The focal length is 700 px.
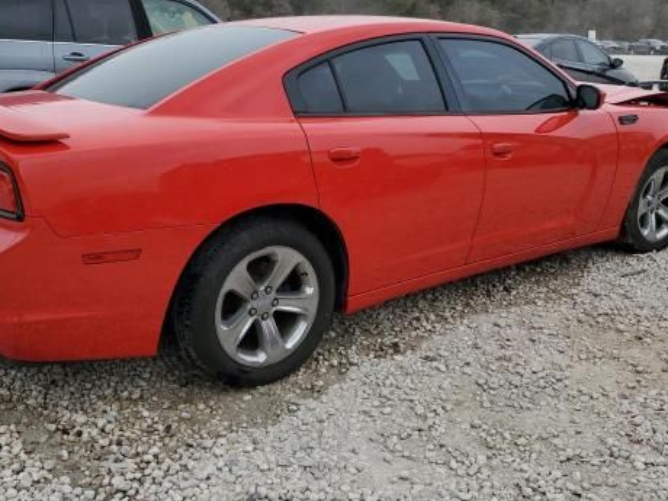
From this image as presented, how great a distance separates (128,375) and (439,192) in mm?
1564

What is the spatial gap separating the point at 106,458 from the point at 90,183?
949mm

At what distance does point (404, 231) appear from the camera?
313 centimetres

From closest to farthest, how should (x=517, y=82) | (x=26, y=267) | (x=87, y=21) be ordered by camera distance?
(x=26, y=267)
(x=517, y=82)
(x=87, y=21)

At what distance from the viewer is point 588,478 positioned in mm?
2437

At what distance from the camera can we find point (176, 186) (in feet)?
7.87

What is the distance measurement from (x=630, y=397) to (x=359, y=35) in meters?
1.90

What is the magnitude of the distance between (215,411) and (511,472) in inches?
43.4

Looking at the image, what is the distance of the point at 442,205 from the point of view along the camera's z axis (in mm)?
3226

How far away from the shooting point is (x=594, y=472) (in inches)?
97.1

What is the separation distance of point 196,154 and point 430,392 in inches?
53.6

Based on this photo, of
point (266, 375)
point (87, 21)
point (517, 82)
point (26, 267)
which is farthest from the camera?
point (87, 21)

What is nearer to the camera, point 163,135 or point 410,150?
point 163,135

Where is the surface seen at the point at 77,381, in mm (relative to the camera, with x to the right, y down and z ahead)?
(-1043, 531, 2852)

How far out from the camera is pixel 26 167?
2166 millimetres

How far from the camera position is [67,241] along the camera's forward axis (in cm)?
224

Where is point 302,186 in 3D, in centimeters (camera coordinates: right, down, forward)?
(-12, -25, 271)

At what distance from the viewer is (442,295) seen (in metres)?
3.89

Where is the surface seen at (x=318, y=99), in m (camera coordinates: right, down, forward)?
(-0.06, -0.62, 2.86)

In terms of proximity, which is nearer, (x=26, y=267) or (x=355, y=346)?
(x=26, y=267)

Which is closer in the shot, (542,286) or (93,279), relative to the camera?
(93,279)

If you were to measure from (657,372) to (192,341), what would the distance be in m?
2.03

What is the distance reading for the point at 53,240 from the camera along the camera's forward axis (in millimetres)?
2213
